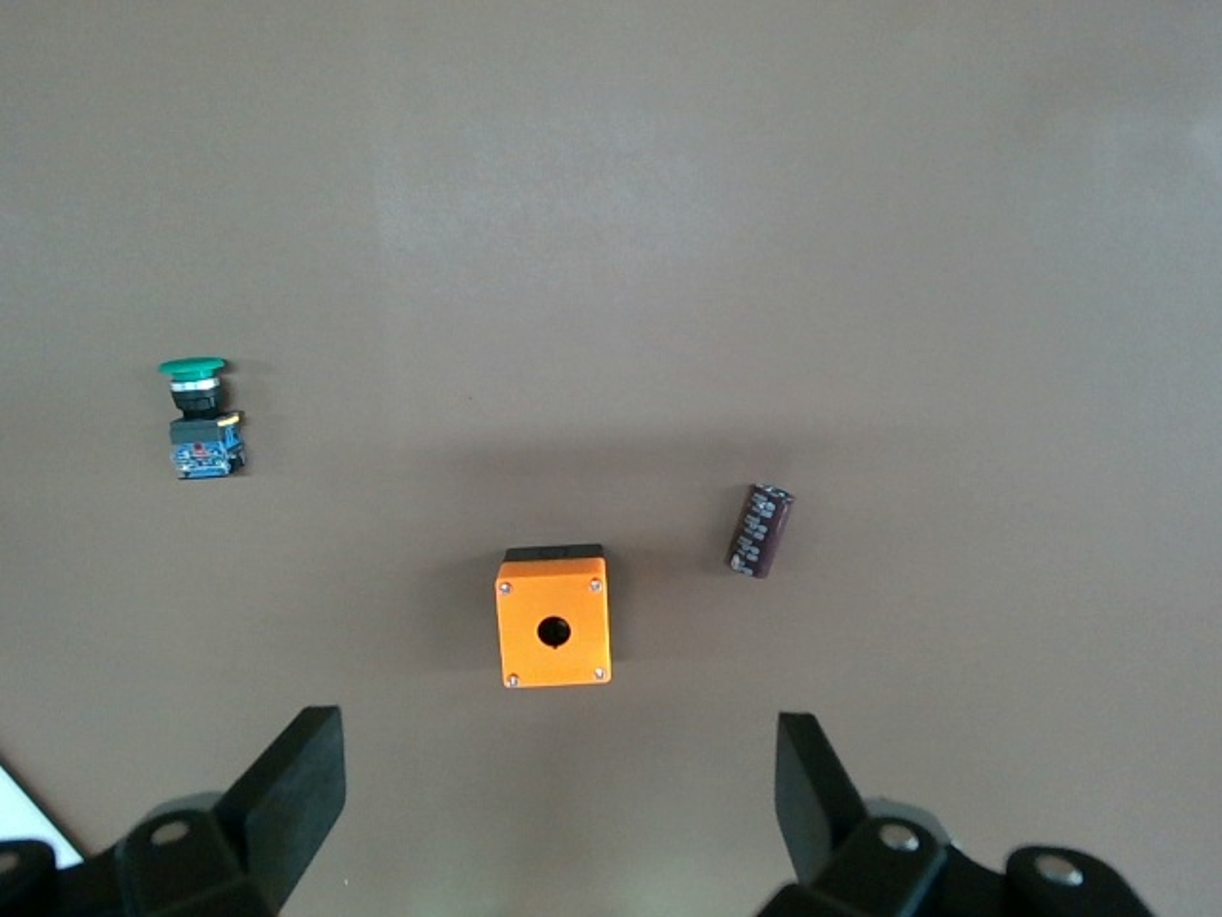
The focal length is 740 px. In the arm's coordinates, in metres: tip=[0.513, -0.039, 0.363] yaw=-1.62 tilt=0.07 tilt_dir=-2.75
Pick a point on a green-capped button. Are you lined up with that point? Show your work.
Green-capped button: pixel (199, 411)
Going straight down, the gripper lands at: (580, 453)
Offset right in the image ≈ -0.250 m
Offset up in the image ≈ 0.037 m
Image right, in the arm's axes = (cos(yaw), sin(yaw)) = (cos(-1.62), sin(-1.62)) = (-0.049, -0.999)
Image up, in the arm's axes = (-sin(yaw), cos(yaw)) = (0.999, -0.049)
Move = offset right × image right + offset up × image up = -0.250 × (-0.049, -0.999) + 0.037 × (0.999, -0.049) = (0.049, 0.248) m
New position = tip + move = (0.513, -0.039) + (0.049, 0.248) = (0.562, 0.209) m
Length of the move = √(0.049² + 0.248²) = 0.253 m
Lined up (within 0.02 m)? 0.253 ≥ 0.02, so no
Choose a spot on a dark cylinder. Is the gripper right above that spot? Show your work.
Dark cylinder: pixel (758, 528)
Going straight down, the gripper lands at: (580, 453)
Offset right in the image ≈ 0.126 m
Offset up in the image ≈ -0.052 m
Image right, in the arm's axes = (cos(yaw), sin(yaw)) = (cos(-1.62), sin(-1.62)) = (-0.049, -0.999)
Image up, in the arm's axes = (-sin(yaw), cos(yaw)) = (0.999, -0.049)
Move = offset right × image right + offset up × image up = 0.126 × (-0.049, -0.999) + (-0.052) × (0.999, -0.049) = (-0.058, -0.123) m
New position = tip + move = (0.513, -0.039) + (-0.058, -0.123) = (0.455, -0.162) m
Length of the move = √((-0.058)² + (-0.123)²) = 0.136 m
Lined up (within 0.02 m)? 0.136 ≥ 0.02, so no
